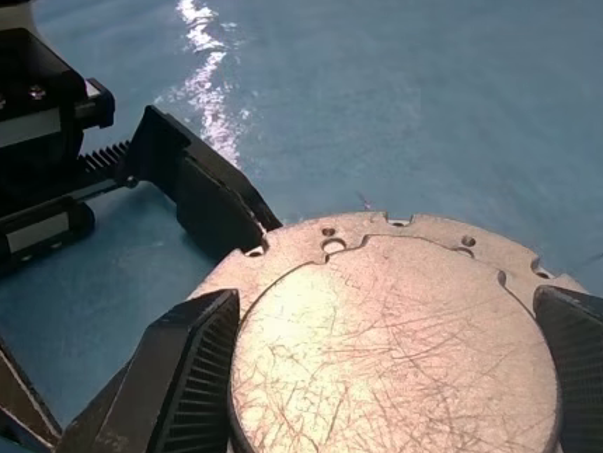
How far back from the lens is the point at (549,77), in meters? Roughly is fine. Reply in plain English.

The estimated depth of the point at (549,77) from the camera is 0.25 meters.

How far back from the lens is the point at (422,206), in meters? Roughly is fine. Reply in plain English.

The estimated depth of the point at (422,206) from the camera is 0.19 meters.

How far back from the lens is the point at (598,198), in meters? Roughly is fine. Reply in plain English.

The estimated depth of the point at (598,198) from the camera is 0.19 meters.

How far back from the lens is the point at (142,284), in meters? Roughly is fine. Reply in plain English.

The estimated depth of the point at (142,284) from the camera is 0.17 meters.

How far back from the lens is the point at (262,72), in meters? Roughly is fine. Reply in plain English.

The estimated depth of the point at (262,72) from the camera is 0.27 meters.

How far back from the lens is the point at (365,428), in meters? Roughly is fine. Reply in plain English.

The estimated depth of the point at (365,428) from the camera is 0.08 meters.

